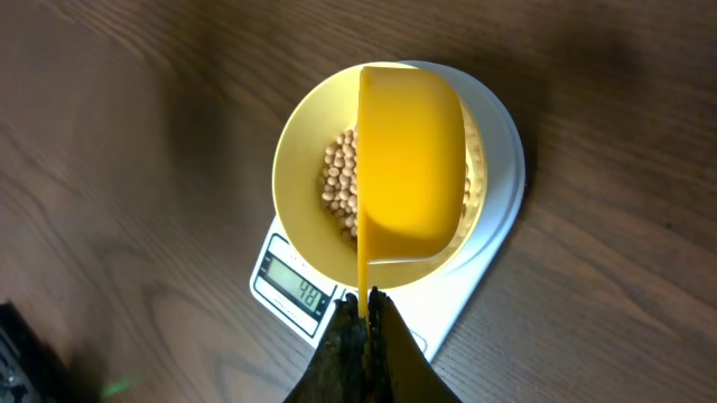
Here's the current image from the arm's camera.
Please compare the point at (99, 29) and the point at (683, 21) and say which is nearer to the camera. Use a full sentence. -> Between the point at (99, 29) and the point at (683, 21), the one closer to the camera is the point at (683, 21).
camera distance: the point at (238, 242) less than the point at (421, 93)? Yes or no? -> No
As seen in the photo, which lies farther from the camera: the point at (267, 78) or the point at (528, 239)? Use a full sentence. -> From the camera's viewpoint, the farther of the point at (267, 78) and the point at (528, 239) is the point at (267, 78).
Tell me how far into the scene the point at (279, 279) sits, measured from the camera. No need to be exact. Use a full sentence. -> The point at (279, 279) appears at a camera distance of 287 millimeters.
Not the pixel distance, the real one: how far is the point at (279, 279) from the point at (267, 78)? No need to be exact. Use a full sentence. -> A straight line from the point at (279, 279) to the point at (267, 78) would be 177 millimeters long.
